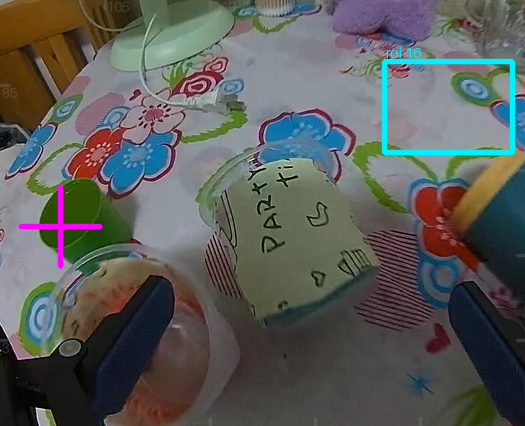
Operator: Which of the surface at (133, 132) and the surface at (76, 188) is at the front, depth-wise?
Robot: surface at (76, 188)
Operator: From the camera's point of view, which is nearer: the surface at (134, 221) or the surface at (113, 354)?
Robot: surface at (113, 354)
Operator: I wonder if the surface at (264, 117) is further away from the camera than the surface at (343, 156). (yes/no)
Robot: yes
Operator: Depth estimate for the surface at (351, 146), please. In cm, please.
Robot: 23.5
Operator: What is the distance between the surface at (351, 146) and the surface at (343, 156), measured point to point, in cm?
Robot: 1.2
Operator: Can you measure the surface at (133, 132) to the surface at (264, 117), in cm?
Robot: 12.3
